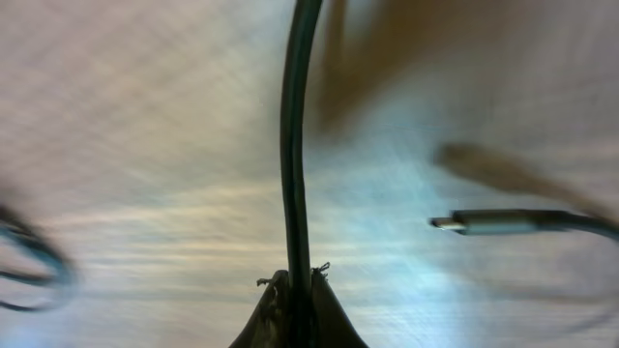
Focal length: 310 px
From the camera, how far is point (262,263)? Answer in cm. 16.8cm
What's the range from the camera to point (539,52)? Answer in cm. 8.4cm
Distance of point (130,100) from the lens? Answer in cm. 12.6cm
Between point (515,327) and point (262,263), what's the distance? Answer in cm. 12.9cm
What's the camera depth reading for point (445,140)? Answer in cm. 10.4cm
Quick one: depth of point (406,252)? Answer in cm. 13.8cm
